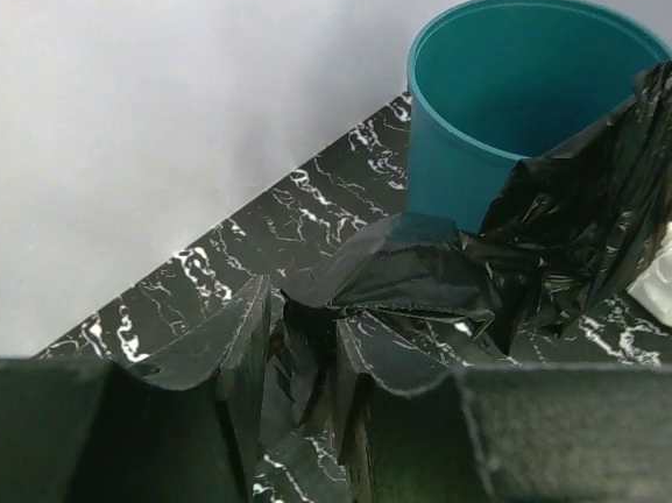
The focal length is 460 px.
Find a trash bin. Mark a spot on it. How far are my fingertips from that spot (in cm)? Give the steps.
Where the fingertips would meet: at (295, 286), depth ≈ 14.9 cm
Trash bin: at (513, 72), depth ≈ 55.7 cm
Forward = object depth - fingertip depth = 55.7 - 14.9 = 40.8 cm
Right of the fingertips ≈ 26.4 cm
Down from the fingertips ≈ -21.1 cm
Total distance = sqrt(forward^2 + right^2 + down^2) = sqrt(40.8^2 + 26.4^2 + (-21.1)^2) = 53.0 cm
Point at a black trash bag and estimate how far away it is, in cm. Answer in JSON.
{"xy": [572, 228], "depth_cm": 23.2}
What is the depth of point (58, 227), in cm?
50.9
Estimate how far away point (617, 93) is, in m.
0.48
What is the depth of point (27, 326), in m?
0.57
